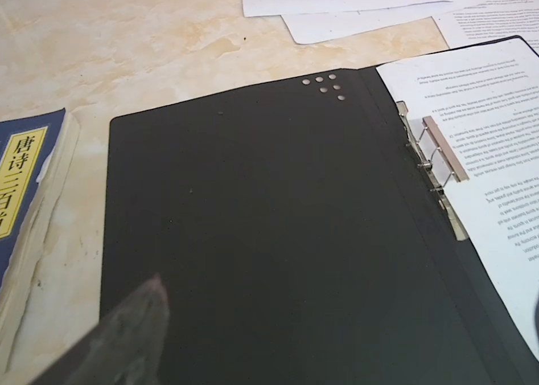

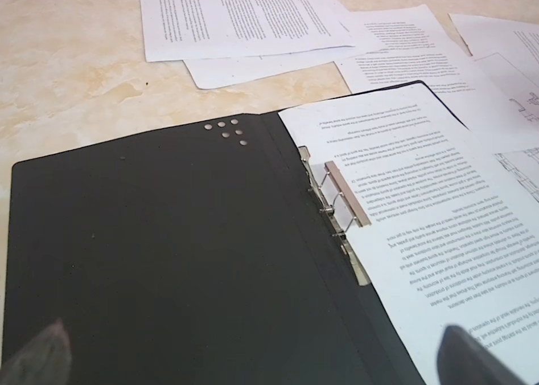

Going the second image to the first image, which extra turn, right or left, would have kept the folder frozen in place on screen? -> right
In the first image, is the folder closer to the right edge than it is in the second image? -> yes
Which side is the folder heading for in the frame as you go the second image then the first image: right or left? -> right
